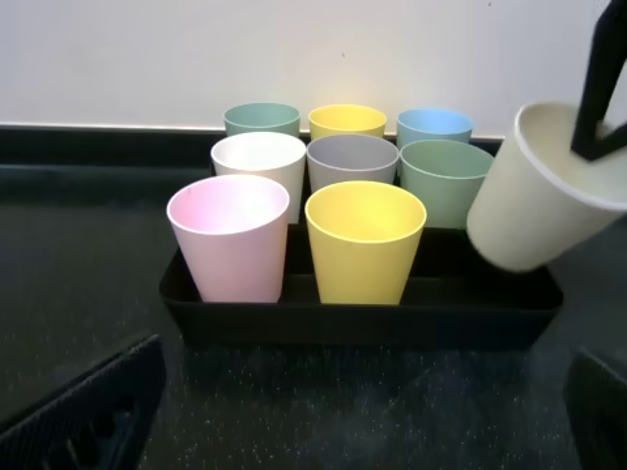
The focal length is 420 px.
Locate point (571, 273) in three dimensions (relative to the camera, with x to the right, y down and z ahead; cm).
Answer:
(21.9, 3.3, 34.1)

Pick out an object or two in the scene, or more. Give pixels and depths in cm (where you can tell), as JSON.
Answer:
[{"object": "white cup", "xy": [559, 187], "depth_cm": 18.7}, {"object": "yellow cup", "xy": [366, 240]}, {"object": "pink cup", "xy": [229, 235], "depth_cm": 24.6}, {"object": "black tray", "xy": [366, 320], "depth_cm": 26.2}]

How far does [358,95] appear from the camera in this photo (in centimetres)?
44.8

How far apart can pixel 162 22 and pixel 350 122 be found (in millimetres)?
207

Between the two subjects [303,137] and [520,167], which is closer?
[520,167]

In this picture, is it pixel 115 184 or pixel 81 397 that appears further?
pixel 115 184

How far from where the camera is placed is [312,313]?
262mm

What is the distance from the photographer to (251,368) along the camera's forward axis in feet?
0.882

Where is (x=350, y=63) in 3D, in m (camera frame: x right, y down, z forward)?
(0.039, -0.176, 0.432)

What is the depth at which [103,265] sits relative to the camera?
0.356 metres

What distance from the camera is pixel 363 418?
0.777 ft

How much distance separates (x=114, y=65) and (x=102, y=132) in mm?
71

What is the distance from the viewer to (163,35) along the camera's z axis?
1.410 feet

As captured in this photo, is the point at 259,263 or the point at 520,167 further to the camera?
the point at 259,263

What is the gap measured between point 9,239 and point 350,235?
0.302 meters

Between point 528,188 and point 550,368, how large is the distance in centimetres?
13.6

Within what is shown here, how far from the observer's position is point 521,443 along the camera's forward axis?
221mm

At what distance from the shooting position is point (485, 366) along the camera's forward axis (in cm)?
26.4
